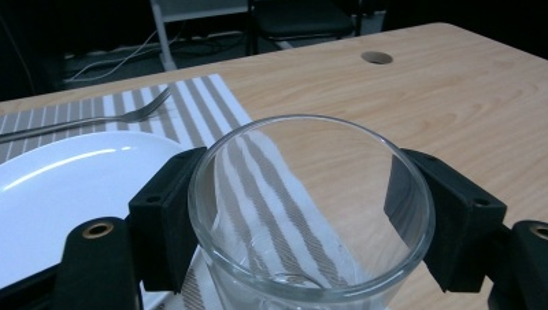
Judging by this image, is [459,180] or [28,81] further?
[28,81]

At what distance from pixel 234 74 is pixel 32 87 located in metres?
1.01

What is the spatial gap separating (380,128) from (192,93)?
0.756 feet

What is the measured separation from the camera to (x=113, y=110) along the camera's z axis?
1.151 ft

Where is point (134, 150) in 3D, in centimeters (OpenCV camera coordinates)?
(-13.3, -0.4, 28.3)

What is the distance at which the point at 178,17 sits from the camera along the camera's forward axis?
1.53 meters

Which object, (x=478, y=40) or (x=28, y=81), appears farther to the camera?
(x=28, y=81)

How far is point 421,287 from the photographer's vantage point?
19.7cm

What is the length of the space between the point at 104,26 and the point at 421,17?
5.114ft

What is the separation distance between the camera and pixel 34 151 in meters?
0.27

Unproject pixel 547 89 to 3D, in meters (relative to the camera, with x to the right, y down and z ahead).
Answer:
(0.367, -0.087, 0.398)

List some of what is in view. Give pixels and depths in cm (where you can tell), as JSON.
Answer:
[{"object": "silver fork", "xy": [86, 120], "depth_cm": 32.6}, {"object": "round white plate", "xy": [66, 187], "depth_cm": 25.6}, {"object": "clear drinking glass", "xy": [311, 217]}, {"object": "grey-and-white striped placemat", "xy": [219, 111], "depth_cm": 34.9}]

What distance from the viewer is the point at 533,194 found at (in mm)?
259

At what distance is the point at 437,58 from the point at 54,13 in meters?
1.77

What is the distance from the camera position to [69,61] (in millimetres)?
1617

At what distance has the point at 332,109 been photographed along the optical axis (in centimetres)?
35.6

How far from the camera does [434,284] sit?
0.652 ft

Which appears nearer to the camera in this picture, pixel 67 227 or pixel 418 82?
pixel 67 227
